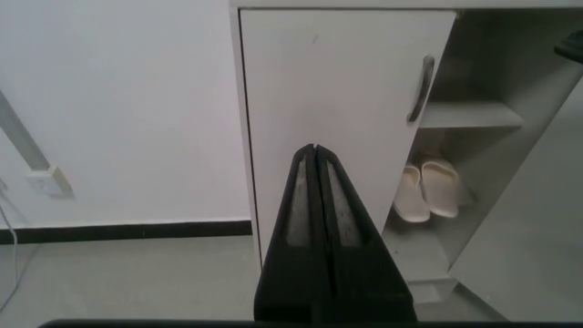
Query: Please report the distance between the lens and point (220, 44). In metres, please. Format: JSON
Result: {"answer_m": 0.573}
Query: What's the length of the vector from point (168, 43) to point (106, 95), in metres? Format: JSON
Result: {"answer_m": 0.183}
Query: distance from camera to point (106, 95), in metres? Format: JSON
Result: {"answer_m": 0.625}
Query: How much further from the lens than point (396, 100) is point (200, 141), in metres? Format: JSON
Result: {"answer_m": 0.329}
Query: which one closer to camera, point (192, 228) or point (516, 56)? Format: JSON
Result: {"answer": "point (516, 56)"}
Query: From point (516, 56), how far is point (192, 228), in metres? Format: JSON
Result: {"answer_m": 0.861}
